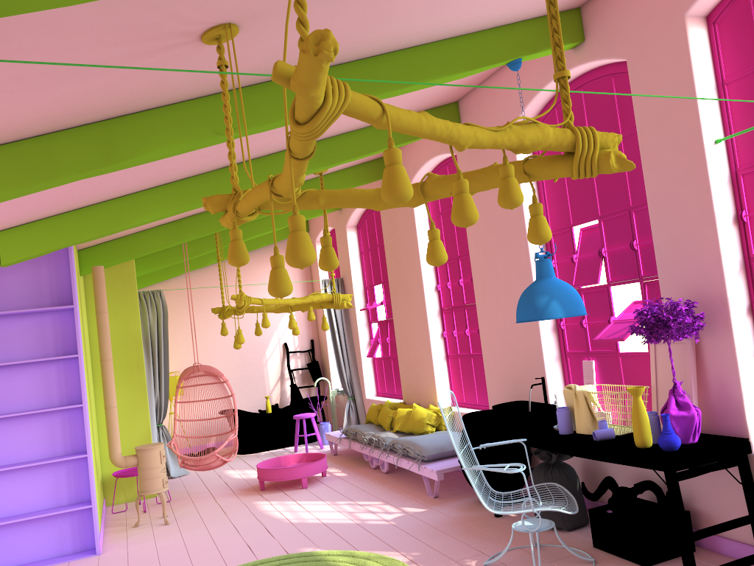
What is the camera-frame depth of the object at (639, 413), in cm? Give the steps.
Edge pixels: (635, 385), (644, 448)
Physical size parallel to the image plane ≈ 40.9 cm
Size in pixels = √((644 - 635)² + (448 - 385)²) = 64 px
Focal length ≈ 650 px
Distance from the camera = focal length × physical size / size in pixels = 650 × 40.9 / 64 = 415.4 cm
